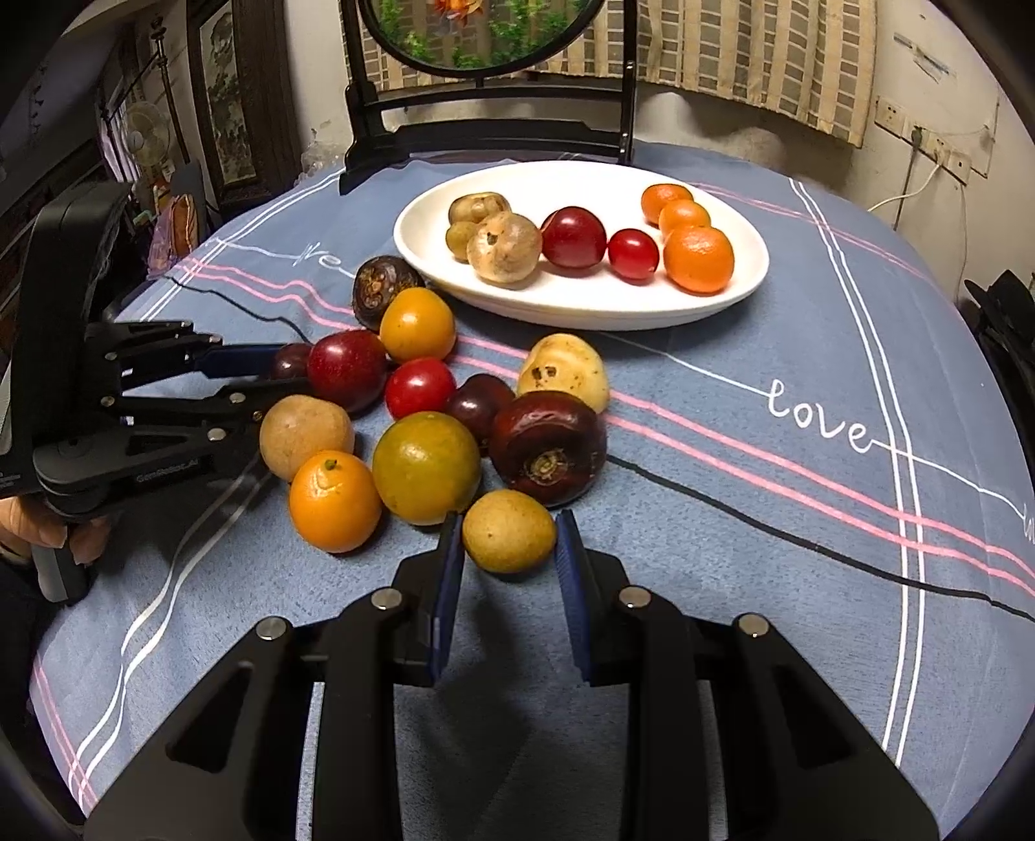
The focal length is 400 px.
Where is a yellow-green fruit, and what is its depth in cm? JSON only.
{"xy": [508, 532], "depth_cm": 10.8}
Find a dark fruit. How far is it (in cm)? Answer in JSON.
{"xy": [548, 445], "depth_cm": 12.8}
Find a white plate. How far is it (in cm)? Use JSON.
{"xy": [655, 308], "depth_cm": 15.9}
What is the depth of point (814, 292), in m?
0.214
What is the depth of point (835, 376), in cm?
16.8
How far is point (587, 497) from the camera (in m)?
0.147
